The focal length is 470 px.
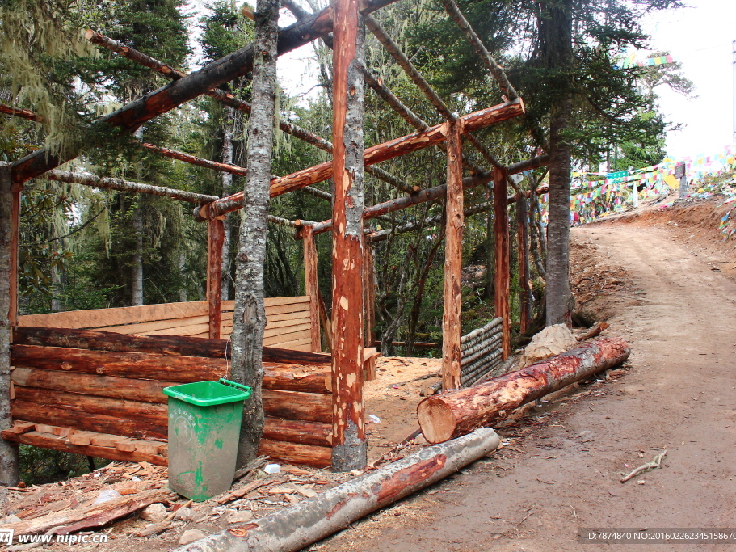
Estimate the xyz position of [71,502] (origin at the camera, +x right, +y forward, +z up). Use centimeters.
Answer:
(-206, 321, -157)

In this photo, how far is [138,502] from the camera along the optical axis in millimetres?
2999

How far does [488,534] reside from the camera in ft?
8.32

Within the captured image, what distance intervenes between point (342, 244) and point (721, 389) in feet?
13.3

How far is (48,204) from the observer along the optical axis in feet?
21.2

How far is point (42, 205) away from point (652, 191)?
22135mm

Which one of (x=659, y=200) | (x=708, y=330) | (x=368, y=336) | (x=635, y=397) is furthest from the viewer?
(x=659, y=200)

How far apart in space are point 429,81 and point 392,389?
5.71 metres

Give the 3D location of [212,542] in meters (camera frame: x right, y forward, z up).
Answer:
(-0.70, 2.10, -1.19)

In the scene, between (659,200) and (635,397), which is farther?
(659,200)

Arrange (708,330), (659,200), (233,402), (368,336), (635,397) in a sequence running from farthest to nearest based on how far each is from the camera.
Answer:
(659,200), (368,336), (708,330), (635,397), (233,402)

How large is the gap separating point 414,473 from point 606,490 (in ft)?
3.85

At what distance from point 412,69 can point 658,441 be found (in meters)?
3.73

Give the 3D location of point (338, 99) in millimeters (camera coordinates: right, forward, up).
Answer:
(-213, 3418, 1273)

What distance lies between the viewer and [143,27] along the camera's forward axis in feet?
26.7

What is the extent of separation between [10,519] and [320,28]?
4.01 m

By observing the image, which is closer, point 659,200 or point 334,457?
point 334,457

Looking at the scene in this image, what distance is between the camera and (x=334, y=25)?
133 inches

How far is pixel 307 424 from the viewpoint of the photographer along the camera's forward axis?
3.64m

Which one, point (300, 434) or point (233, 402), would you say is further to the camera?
point (300, 434)

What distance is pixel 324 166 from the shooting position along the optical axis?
18.0 feet

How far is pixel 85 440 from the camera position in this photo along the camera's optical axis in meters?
4.50

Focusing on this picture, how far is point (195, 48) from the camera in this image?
9.28 meters
